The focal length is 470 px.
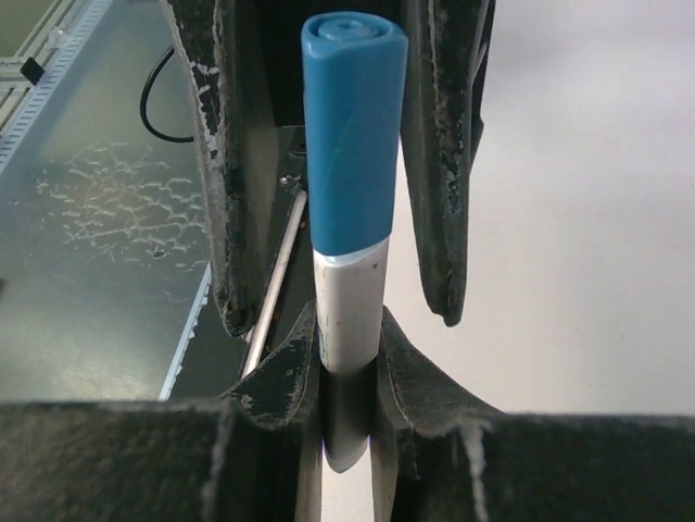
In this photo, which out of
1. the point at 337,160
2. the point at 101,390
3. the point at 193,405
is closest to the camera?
the point at 193,405

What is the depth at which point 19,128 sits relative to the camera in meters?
0.621

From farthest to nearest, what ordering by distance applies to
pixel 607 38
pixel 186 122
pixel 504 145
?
pixel 186 122 → pixel 607 38 → pixel 504 145

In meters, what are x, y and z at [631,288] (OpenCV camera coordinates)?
(0.225, 0.022, 0.365)

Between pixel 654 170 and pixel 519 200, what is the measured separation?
0.393 ft

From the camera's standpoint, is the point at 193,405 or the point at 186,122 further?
the point at 186,122

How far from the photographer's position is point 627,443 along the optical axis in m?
0.033

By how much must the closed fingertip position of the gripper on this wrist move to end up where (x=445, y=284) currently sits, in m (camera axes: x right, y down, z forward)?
(0.016, -0.013, -0.069)

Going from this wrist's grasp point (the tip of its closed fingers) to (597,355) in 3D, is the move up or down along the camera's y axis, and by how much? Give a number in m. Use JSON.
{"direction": "down", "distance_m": 0.054}

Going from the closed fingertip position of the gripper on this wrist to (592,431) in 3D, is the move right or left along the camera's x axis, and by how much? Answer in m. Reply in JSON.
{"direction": "right", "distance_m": 0.017}

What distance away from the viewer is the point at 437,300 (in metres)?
0.084

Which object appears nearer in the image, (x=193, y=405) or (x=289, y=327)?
(x=193, y=405)

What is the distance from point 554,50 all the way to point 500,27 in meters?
0.071

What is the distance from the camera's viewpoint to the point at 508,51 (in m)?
0.511

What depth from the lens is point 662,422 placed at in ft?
0.110

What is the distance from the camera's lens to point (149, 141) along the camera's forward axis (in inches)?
21.94

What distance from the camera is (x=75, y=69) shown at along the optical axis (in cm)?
66.3

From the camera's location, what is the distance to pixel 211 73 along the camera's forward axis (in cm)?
7.9

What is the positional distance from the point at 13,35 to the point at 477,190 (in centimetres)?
81.0

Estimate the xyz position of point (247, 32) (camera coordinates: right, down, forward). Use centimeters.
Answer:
(-2.0, -4.5, 9.2)

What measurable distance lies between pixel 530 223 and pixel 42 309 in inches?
18.87

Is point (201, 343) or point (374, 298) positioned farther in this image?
point (201, 343)

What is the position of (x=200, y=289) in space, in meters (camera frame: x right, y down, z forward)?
(-0.138, 0.027, 0.443)

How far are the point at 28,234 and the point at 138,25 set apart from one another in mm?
356

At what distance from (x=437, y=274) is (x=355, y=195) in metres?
0.023

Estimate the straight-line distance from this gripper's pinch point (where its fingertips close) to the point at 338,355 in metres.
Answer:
0.054

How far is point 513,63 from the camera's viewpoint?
0.502 meters
